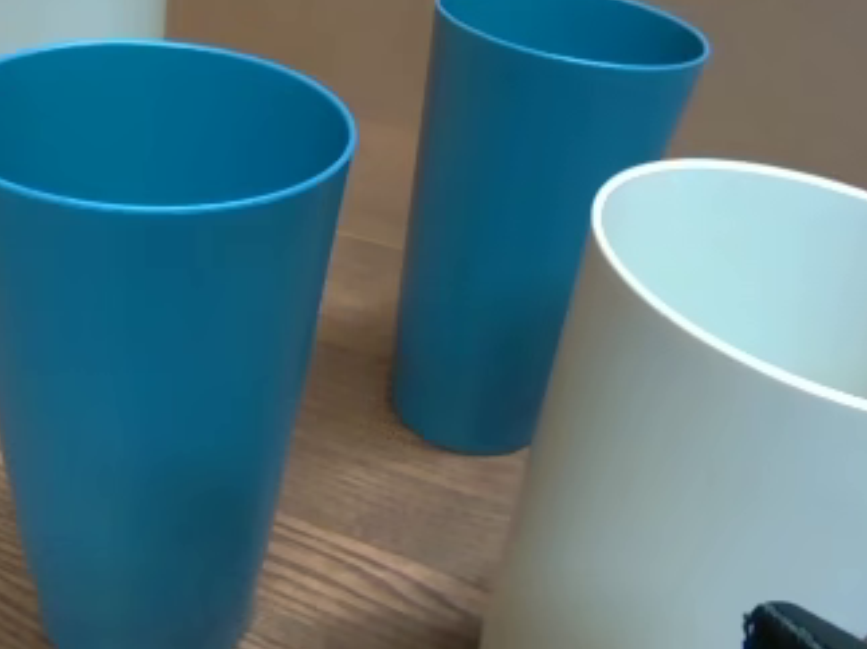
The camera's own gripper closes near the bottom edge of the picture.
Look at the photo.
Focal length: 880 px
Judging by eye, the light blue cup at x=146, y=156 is 236 millimeters from the camera.
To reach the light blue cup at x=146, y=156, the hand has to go left.
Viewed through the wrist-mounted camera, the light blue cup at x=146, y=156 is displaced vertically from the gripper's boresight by 9 millimeters up.
